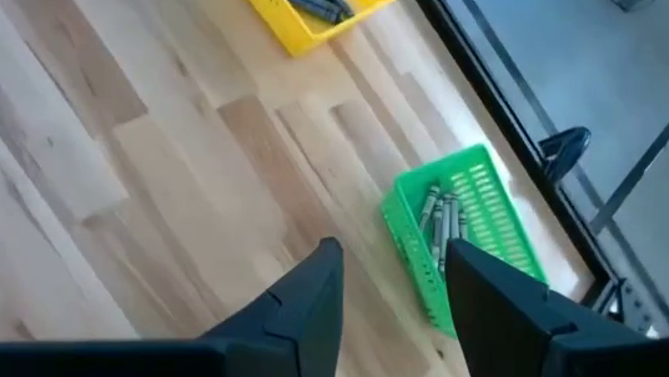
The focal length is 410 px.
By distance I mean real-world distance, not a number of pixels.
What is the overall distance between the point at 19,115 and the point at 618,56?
2.81 m

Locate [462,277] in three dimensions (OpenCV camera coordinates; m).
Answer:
(0.029, 0.020, 0.090)

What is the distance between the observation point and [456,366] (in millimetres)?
364

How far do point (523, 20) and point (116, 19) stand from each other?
2110 millimetres

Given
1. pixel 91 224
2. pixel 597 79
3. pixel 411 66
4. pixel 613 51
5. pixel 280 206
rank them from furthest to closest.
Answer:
1. pixel 613 51
2. pixel 597 79
3. pixel 411 66
4. pixel 280 206
5. pixel 91 224

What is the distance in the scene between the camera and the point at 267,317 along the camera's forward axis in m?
0.07

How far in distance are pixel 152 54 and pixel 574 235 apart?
47.6 centimetres

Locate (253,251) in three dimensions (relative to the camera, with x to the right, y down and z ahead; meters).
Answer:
(-0.062, 0.049, 0.321)

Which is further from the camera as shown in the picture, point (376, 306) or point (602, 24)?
point (602, 24)

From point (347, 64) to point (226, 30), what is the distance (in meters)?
0.12

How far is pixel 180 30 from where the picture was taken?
34.3cm

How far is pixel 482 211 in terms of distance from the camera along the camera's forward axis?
388 mm

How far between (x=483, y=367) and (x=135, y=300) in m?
0.26

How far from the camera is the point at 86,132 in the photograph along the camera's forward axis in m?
0.30

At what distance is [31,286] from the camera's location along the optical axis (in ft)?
0.86

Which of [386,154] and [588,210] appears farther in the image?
[588,210]

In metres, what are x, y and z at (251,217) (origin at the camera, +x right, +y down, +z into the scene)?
(-0.065, 0.023, 0.328)

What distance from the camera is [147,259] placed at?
0.29 meters

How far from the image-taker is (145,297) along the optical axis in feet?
0.94

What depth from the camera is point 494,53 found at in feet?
5.95

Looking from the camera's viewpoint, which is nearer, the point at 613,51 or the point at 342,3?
the point at 342,3

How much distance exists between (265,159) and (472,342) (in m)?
0.28

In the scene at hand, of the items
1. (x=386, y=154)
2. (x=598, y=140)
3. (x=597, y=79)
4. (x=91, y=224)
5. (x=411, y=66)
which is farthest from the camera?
(x=597, y=79)
